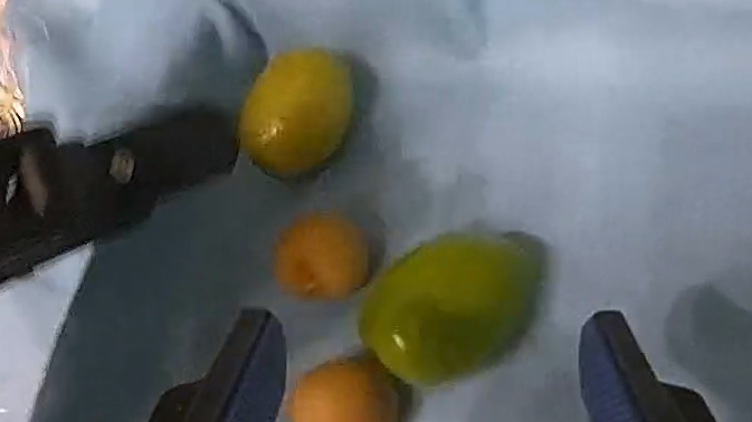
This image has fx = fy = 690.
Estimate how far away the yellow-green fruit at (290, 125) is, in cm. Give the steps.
Actual size ≈ 4.3 cm
Endpoints: (271, 173), (323, 50)
Apparent size = √((323 − 271)² + (173 − 50)²) = 134 px
Distance = focal length × actual size / apparent size = 690 × 4.3 / 134 = 22.1 cm
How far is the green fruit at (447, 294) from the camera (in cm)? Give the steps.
Actual size ≈ 3.3 cm
Endpoints: (413, 249), (495, 357)
Apparent size = √((495 − 413)² + (357 − 249)²) = 136 px
Distance = focal length × actual size / apparent size = 690 × 3.3 / 136 = 16.7 cm
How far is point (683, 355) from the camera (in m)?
0.15
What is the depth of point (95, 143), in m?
0.13
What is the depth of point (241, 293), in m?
0.21
